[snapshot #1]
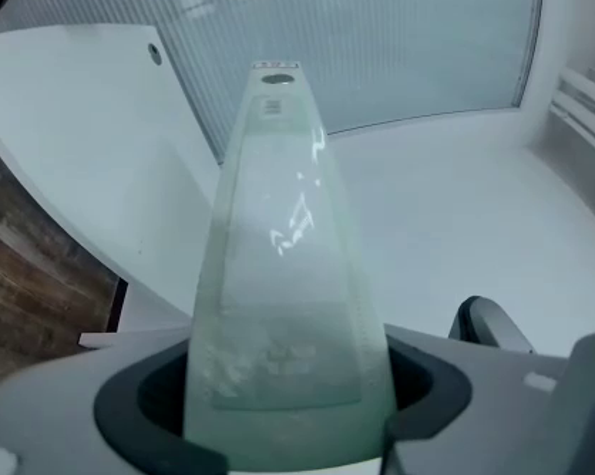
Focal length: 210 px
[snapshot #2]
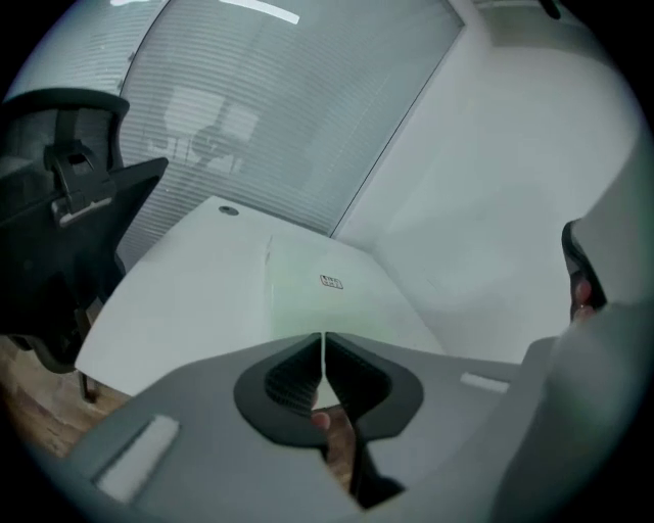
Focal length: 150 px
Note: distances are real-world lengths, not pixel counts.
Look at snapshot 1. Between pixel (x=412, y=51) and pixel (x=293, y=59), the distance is 42.5 cm.
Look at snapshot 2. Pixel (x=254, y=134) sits 39.3 cm from the camera.
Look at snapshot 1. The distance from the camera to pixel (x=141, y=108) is 33.5 cm.
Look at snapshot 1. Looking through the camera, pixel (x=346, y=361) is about 7.4 cm away.
